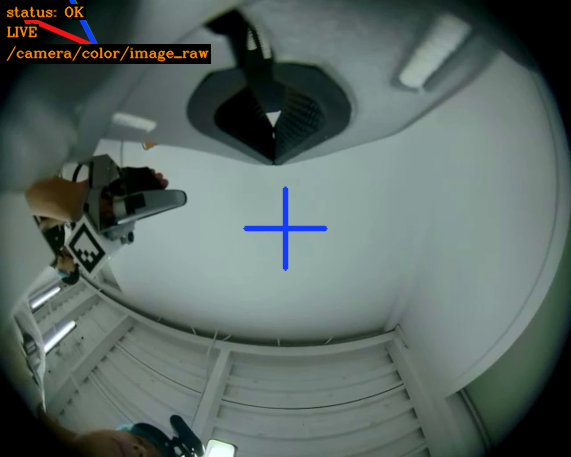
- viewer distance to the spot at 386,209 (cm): 87.6
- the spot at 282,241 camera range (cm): 102.1
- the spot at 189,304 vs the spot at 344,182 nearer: spot at 344,182
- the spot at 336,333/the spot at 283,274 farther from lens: spot at 336,333
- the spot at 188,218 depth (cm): 101.6
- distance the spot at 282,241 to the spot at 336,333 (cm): 132.7
